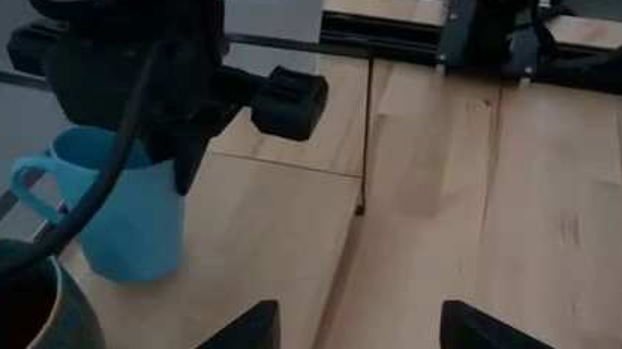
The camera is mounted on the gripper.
The sideways correction needed to align the end effector with the handle at (42, 165) is 176 millimeters to the left.
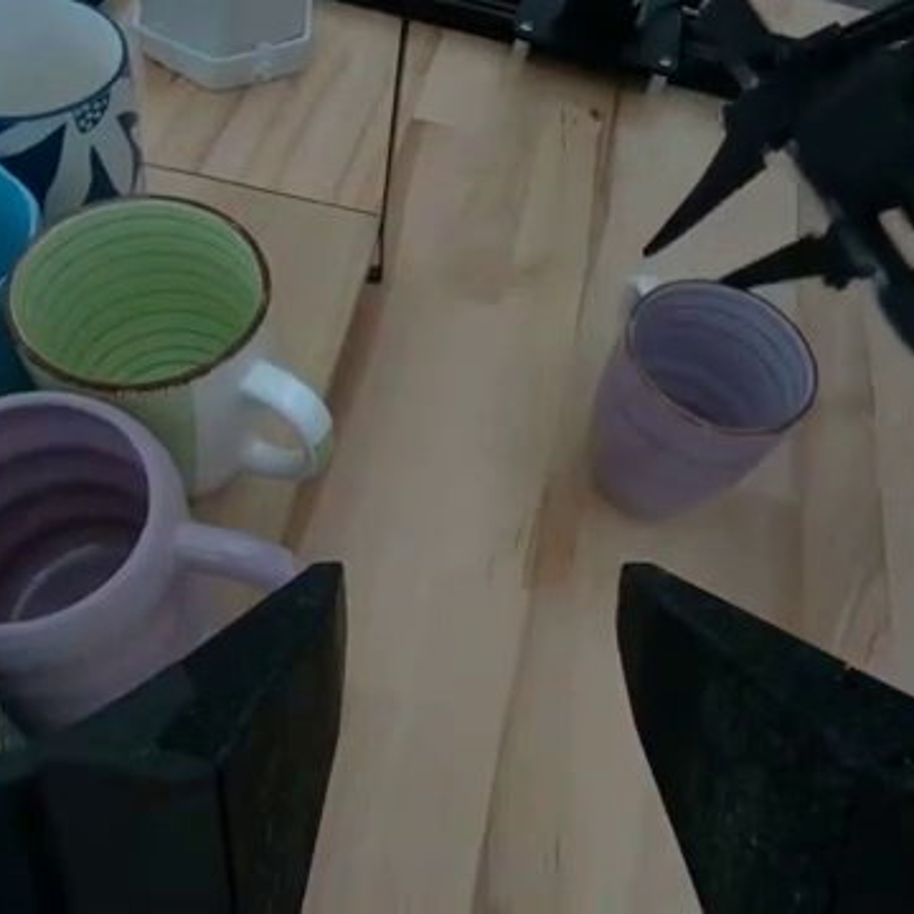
The sideways correction needed to align the end effector with the purple mug at (39, 542) is 144 millimeters to the left.
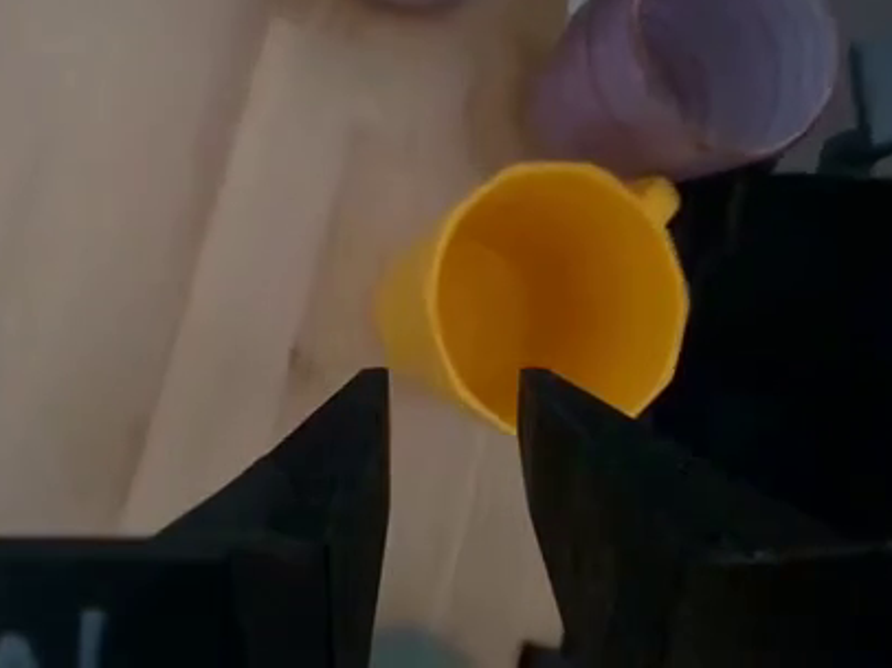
The sideways correction needed to align the end effector with the cup at (660, 108) is 77 millimeters to the right.
